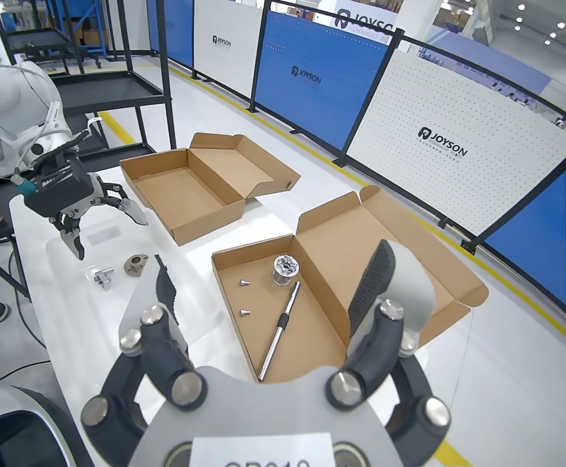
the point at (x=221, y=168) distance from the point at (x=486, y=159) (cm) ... 188.4
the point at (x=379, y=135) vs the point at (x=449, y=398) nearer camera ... point at (x=449, y=398)
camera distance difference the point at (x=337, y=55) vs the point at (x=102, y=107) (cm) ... 110.0
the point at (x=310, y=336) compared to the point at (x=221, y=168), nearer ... point at (x=310, y=336)
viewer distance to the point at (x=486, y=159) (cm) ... 143.0
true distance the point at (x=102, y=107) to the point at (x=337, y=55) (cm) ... 191.0
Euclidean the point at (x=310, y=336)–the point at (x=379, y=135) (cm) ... 194.5
